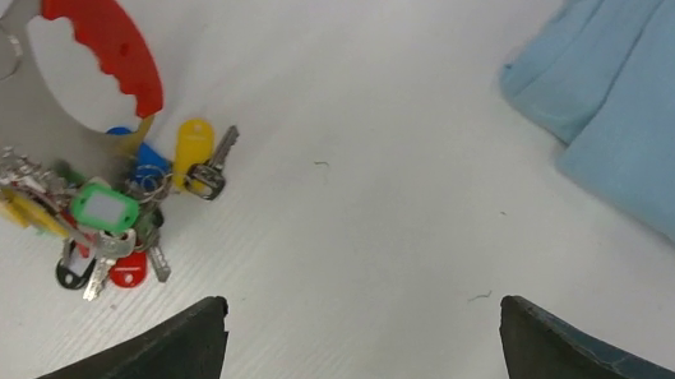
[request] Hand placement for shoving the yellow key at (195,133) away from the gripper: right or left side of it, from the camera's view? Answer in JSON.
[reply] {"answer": "right"}
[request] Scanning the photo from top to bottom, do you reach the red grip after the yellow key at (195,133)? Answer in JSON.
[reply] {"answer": "no"}
